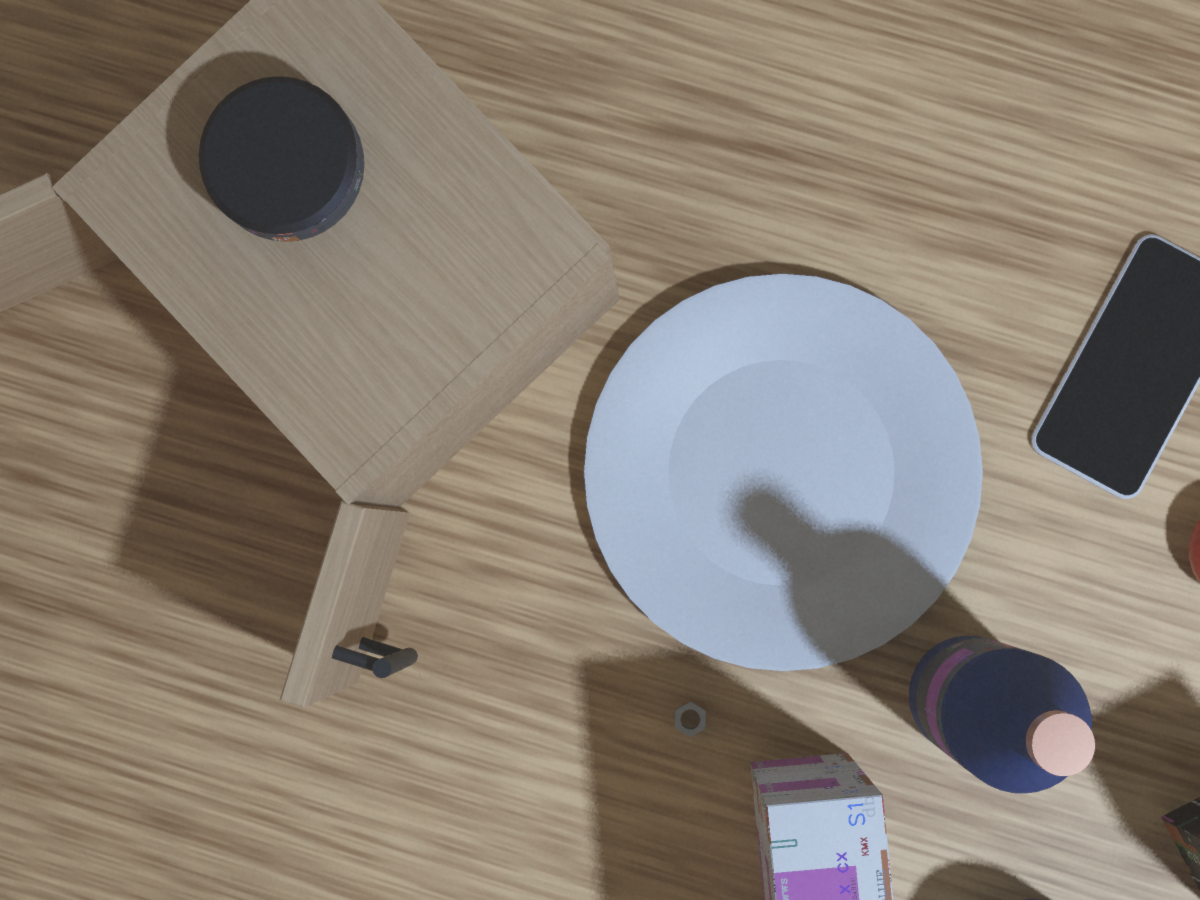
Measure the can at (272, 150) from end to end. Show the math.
Actual span ≈ 8.8 cm
Endpoints: (222, 100), (340, 218)
Span in the image = √((340 - 222)² + (218 - 100)²) = 167 px
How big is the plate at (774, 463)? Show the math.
Actual span ≈ 24.8 cm
Endpoints: (643, 332), (923, 612)
Span in the image = √((923 - 643)² + (612 - 332)²) = 396 px
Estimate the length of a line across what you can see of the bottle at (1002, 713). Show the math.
Actual span ≈ 7.3 cm
Endpoints: (963, 766), (1045, 657)
Span in the image = √((1045 - 963)² + (766 - 657)²) = 136 px
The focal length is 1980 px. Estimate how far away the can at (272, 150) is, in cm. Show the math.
Distance from the camera = focal length × actual span / span in the image = 1980 × 8.8 / 167 = 104.3 cm
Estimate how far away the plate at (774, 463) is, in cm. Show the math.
Distance from the camera = focal length × actual span / span in the image = 1980 × 24.8 / 396 = 124.0 cm
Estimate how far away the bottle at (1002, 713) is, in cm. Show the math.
Distance from the camera = focal length × actual span / span in the image = 1980 × 7.3 / 136 = 106.3 cm
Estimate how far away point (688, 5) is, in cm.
128.0
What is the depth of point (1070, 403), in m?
1.252
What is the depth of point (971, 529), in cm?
123.8
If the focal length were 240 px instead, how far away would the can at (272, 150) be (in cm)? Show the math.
Distance from the camera = focal length × actual span / span in the image = 240 × 8.8 / 167 = 12.6 cm
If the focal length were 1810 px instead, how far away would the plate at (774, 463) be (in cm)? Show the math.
Distance from the camera = focal length × actual span / span in the image = 1810 × 24.8 / 396 = 113.4 cm
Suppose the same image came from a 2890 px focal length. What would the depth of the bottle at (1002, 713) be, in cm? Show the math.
Distance from the camera = focal length × actual span / span in the image = 2890 × 7.3 / 136 = 155.1 cm
